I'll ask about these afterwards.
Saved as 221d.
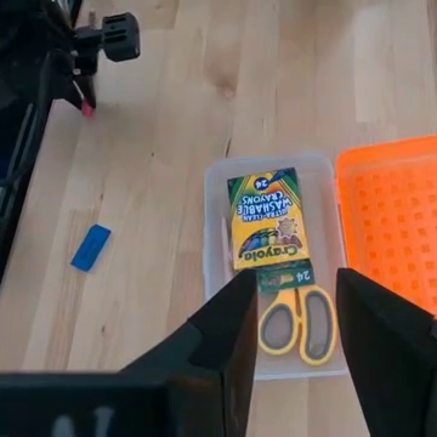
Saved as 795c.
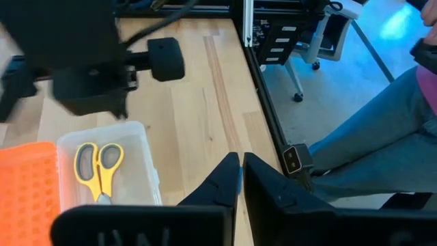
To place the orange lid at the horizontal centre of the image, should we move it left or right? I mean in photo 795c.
Right

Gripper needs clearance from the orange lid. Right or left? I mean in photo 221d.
Left

